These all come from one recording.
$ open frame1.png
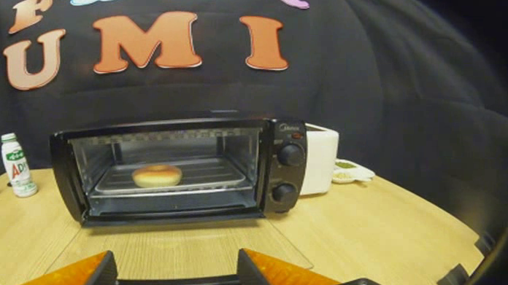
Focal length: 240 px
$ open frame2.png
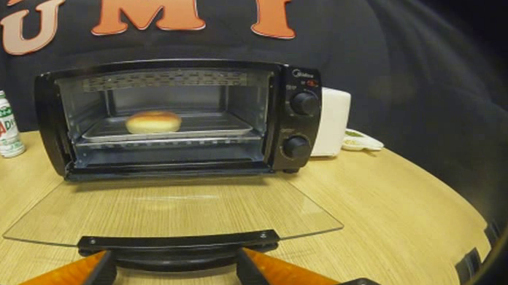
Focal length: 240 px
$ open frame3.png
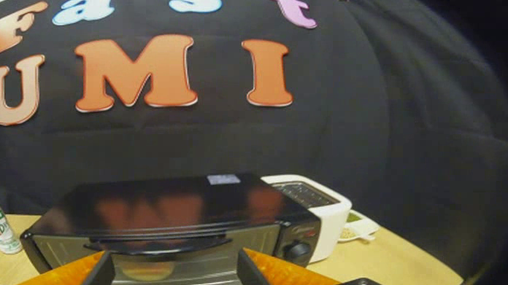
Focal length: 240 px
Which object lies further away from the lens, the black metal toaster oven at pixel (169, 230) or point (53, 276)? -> black metal toaster oven at pixel (169, 230)
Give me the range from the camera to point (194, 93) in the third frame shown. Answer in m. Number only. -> 0.716
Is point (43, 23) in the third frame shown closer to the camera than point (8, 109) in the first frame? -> Yes
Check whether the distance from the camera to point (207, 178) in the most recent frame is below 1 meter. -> Yes
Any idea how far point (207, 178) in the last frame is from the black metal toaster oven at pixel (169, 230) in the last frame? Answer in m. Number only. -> 0.213
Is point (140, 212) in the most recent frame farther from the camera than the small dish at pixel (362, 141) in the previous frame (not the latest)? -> No
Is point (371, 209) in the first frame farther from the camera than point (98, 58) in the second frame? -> No
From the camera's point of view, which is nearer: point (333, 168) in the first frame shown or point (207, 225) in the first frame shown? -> point (207, 225) in the first frame shown
